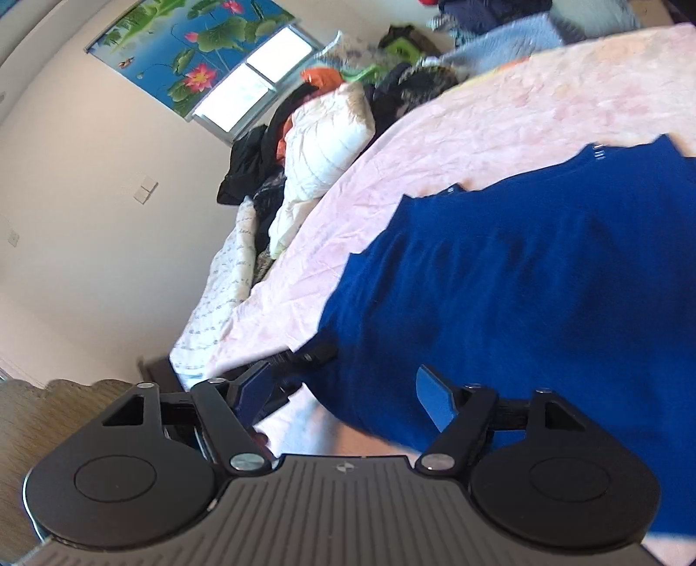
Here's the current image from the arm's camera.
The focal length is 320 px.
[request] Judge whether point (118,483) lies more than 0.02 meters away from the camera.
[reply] yep
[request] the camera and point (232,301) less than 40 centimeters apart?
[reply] nope
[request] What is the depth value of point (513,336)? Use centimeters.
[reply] The depth is 19.5 centimeters.
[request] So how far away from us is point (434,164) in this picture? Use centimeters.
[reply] 43.5 centimeters.
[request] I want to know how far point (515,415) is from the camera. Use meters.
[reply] 0.080 meters.
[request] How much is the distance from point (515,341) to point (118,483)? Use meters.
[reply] Roughly 0.216 meters.
